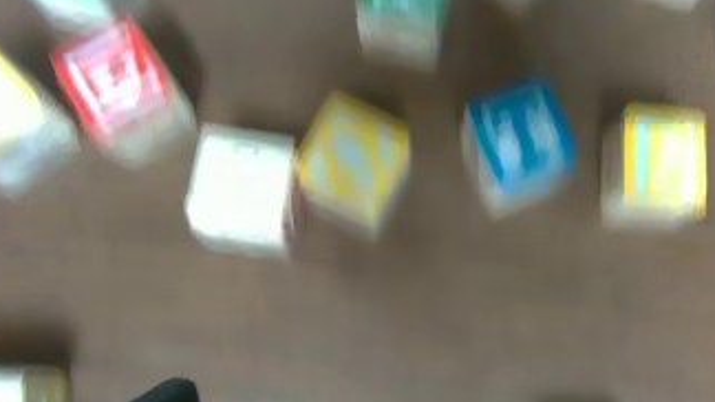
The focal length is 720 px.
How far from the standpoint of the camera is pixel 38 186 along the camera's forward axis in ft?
0.896

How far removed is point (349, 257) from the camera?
263 mm

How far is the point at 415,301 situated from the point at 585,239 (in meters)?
0.067

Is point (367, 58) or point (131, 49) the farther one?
point (367, 58)

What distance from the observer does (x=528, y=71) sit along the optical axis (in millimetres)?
275

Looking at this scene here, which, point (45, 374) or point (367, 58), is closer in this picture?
point (45, 374)

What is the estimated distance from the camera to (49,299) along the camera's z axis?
0.265 metres

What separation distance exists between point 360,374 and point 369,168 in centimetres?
7.2

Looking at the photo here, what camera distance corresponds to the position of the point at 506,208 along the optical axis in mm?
264

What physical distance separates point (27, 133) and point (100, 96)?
2.9 centimetres

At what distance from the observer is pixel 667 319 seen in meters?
0.253

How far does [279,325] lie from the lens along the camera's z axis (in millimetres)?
259

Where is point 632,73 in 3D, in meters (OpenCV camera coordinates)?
(0.110, -0.051, 0.273)

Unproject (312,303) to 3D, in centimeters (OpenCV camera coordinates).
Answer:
(-1.4, 3.6, 26.0)

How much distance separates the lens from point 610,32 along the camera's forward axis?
0.277 meters

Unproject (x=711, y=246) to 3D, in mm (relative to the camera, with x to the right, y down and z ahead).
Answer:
(135, 18, 257)

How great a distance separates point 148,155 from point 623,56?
18.5 cm

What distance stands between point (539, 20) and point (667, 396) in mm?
152

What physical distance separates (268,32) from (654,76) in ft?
0.504

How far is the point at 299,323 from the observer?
25.9cm
